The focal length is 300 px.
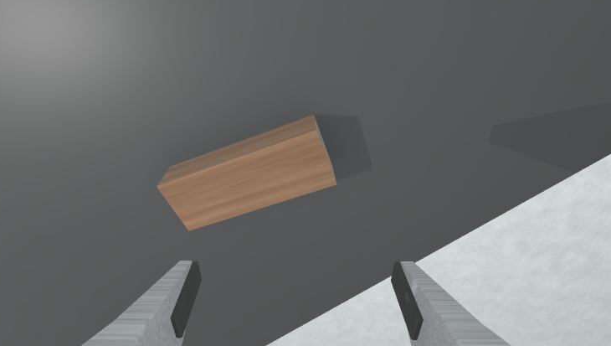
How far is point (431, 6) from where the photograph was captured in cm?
18.5

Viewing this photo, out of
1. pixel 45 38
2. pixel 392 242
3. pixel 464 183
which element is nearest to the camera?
pixel 45 38

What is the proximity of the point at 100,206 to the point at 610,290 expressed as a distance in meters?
1.963

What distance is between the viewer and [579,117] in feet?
0.748

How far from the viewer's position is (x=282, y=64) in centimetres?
19.8

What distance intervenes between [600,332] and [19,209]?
226.7 centimetres

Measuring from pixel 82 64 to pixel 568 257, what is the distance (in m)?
1.692

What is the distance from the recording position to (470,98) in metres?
0.217

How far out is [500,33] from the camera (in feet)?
0.640

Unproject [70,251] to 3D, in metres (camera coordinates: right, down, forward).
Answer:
(-0.224, 0.075, 0.276)

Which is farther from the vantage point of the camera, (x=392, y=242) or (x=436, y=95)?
(x=392, y=242)

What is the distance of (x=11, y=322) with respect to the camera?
327 millimetres

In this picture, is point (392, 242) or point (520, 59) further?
point (392, 242)

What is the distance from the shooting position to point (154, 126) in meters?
0.216

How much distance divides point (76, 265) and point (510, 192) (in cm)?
40.3

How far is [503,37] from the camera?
0.645ft

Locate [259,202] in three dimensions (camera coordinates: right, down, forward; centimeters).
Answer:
(-3.4, 2.1, 22.0)
